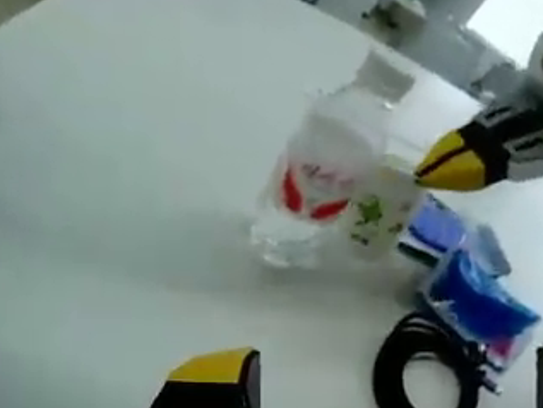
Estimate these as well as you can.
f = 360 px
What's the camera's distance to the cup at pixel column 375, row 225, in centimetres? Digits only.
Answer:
28
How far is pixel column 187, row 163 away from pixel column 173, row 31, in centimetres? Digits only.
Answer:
28
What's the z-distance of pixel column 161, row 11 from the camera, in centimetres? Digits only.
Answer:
52
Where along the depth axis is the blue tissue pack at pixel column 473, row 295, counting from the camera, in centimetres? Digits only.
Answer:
31
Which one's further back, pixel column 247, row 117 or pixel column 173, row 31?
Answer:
pixel column 173, row 31
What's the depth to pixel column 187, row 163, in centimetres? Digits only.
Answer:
33
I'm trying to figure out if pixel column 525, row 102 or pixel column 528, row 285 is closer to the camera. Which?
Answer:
pixel column 525, row 102
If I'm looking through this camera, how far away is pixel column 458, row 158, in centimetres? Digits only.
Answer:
23
